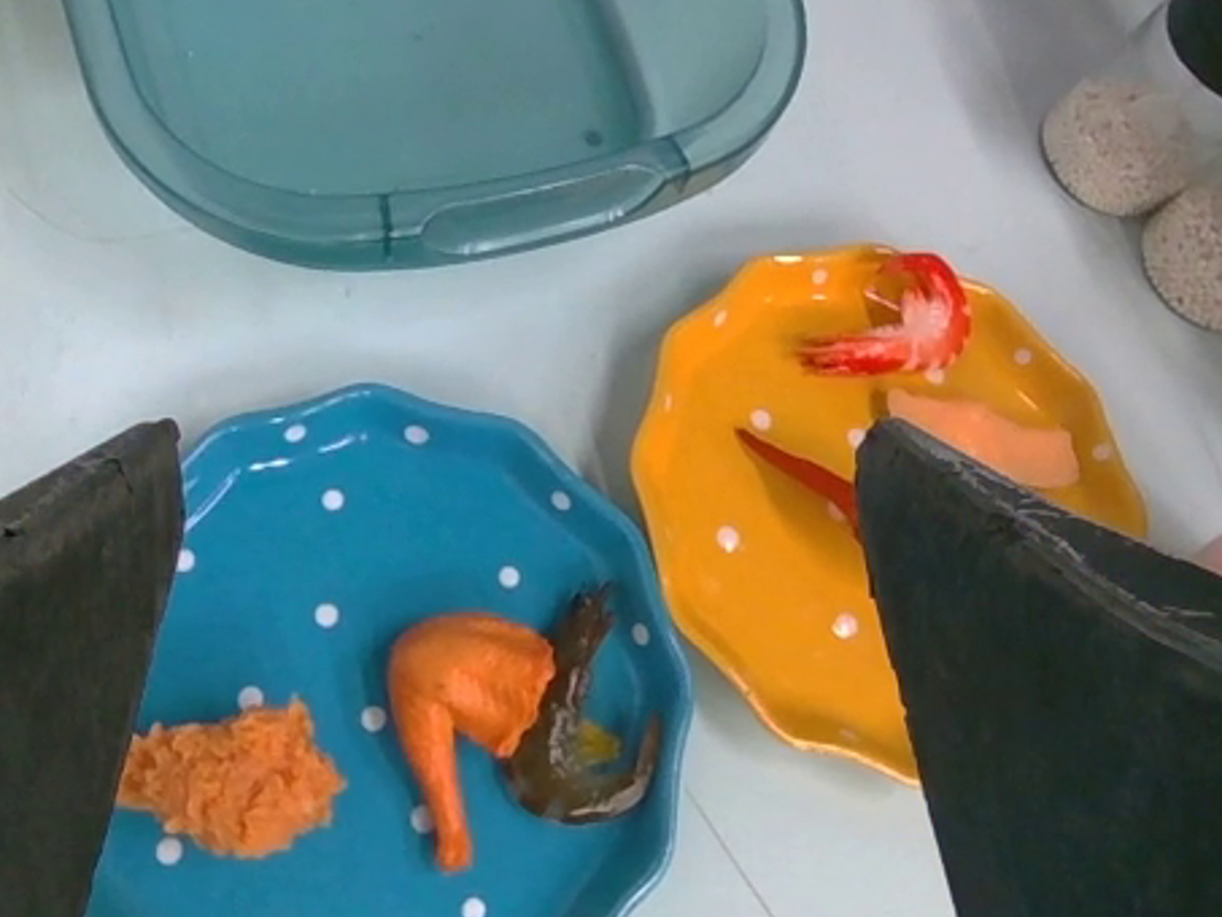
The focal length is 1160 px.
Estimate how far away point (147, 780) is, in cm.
31.8
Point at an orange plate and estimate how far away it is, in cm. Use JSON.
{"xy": [726, 435], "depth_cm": 42.4}
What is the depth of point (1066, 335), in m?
0.485
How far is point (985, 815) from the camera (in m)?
0.107
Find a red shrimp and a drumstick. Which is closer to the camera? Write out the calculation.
Red shrimp: pixel (937, 316), depth ≈ 44.5 cm
Drumstick: pixel (465, 691), depth ≈ 34.5 cm
Depths: 34.5 < 44.5
Closer: drumstick
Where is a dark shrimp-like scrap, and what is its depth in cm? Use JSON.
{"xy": [565, 732], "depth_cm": 35.8}
